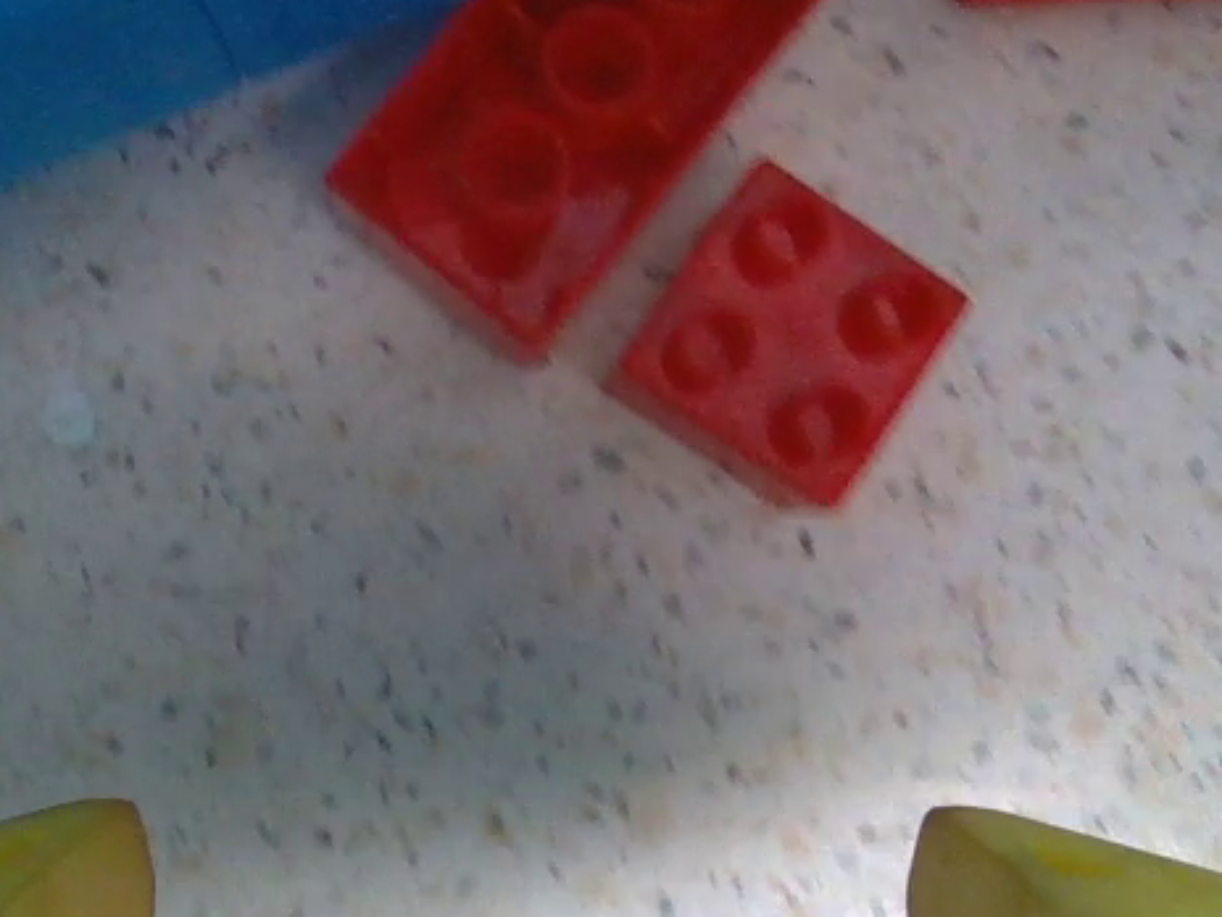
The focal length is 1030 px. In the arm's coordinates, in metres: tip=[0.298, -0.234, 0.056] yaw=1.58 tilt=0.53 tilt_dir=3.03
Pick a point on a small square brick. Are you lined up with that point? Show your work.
Small square brick: at (788, 330)
Where the gripper would land: (505, 760)
Offset right in the picture ≈ 0.032 m
Offset up in the picture ≈ 0.054 m
Picture right, in the arm's axes = (cos(yaw), sin(yaw)) = (cos(1.58), sin(1.58)) = (-0.009, 1.000)
Picture up, in the arm's axes = (-sin(yaw), cos(yaw)) = (-1.000, -0.009)
Move = offset right * picture right + offset up * picture up = 0.032 * (-0.009, 1.000) + 0.054 * (-1.000, -0.009) = (-0.054, 0.032) m
Target = tip + move = (0.298, -0.234) + (-0.054, 0.032) = (0.244, -0.202) m
Length of the move = sqrt((-0.054)^2 + 0.032^2) = 0.063 m
Lined up (within 0.02 m)? 0.063 >= 0.02, so no
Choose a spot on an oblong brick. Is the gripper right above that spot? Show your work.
Oblong brick: at (578, 106)
Where the gripper would land: (505, 760)
Offset right in the picture ≈ 0.008 m
Offset up in the picture ≈ 0.079 m
Picture right, in the arm's axes = (cos(yaw), sin(yaw)) = (cos(1.58), sin(1.58)) = (-0.009, 1.000)
Picture up, in the arm's axes = (-sin(yaw), cos(yaw)) = (-1.000, -0.009)
Move = offset right * picture right + offset up * picture up = 0.008 * (-0.009, 1.000) + 0.079 * (-1.000, -0.009) = (-0.079, 0.007) m
Target = tip + move = (0.298, -0.234) + (-0.079, 0.007) = (0.219, -0.227) m
Length of the move = sqrt((-0.079)^2 + 0.007^2) = 0.079 m
Lined up (within 0.02 m)? 0.079 >= 0.02, so no
